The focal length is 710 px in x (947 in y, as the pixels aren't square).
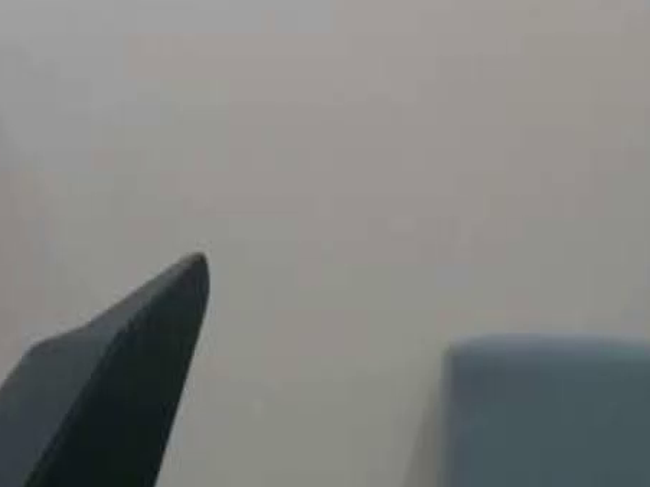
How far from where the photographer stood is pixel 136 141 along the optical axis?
1198mm

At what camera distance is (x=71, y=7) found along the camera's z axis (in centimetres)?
121.8

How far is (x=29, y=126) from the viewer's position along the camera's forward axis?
1209 millimetres

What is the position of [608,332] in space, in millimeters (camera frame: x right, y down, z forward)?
(470, 112, 1132)

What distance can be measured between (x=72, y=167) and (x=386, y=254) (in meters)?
0.51

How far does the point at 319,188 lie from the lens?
117.6 centimetres

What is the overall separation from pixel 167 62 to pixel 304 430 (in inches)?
19.68

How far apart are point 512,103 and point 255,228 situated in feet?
1.49

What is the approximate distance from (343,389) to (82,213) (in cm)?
46.3

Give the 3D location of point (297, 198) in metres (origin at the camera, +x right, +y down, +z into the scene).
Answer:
(-0.041, -0.057, 1.177)

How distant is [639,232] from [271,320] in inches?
24.40

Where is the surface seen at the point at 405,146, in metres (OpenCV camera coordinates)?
(0.136, -0.122, 1.172)

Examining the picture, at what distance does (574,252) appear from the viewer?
3.753ft

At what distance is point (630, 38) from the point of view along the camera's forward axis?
3.816 ft

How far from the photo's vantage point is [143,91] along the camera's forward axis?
1.20 metres

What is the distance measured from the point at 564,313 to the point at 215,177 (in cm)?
59.4

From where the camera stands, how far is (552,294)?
1141 mm

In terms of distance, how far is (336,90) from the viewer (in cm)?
118.5
